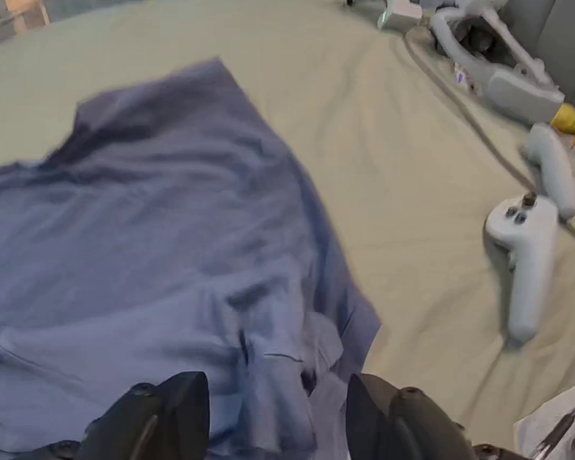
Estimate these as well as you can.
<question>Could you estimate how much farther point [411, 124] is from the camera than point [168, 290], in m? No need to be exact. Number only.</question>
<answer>0.12</answer>
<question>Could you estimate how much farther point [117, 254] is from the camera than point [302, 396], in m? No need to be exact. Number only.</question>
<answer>0.05</answer>
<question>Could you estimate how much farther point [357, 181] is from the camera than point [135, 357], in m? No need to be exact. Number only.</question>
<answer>0.09</answer>
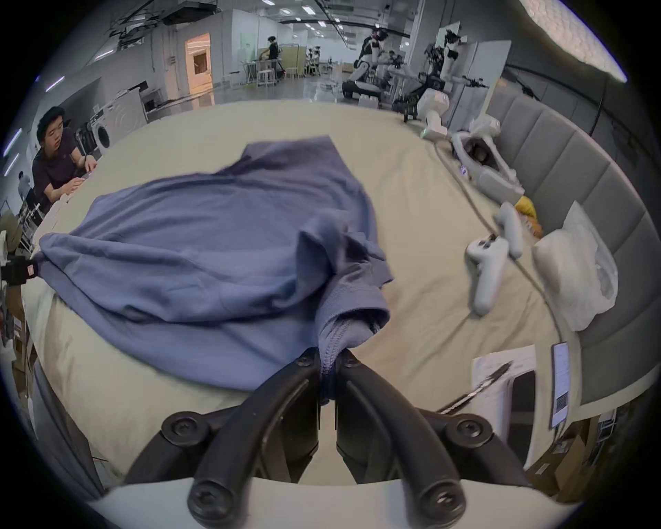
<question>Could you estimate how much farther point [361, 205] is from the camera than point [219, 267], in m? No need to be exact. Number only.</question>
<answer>0.08</answer>
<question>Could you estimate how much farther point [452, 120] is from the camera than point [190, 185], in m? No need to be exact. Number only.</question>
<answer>1.80</answer>
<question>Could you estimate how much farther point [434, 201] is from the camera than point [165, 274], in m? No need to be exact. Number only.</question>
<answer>0.14</answer>
